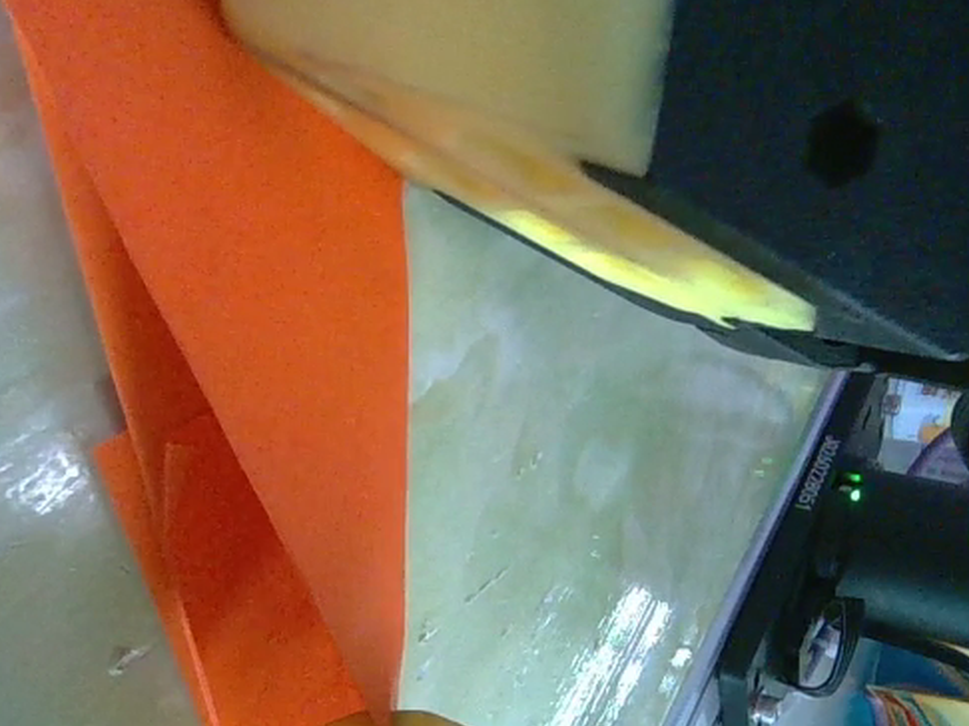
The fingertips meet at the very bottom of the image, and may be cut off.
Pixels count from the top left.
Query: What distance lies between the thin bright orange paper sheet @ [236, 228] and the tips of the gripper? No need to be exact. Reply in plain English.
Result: It measures 6 centimeters.
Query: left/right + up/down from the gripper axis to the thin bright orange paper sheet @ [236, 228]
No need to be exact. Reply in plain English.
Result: Move the gripper 2 centimeters left and 6 centimeters up.
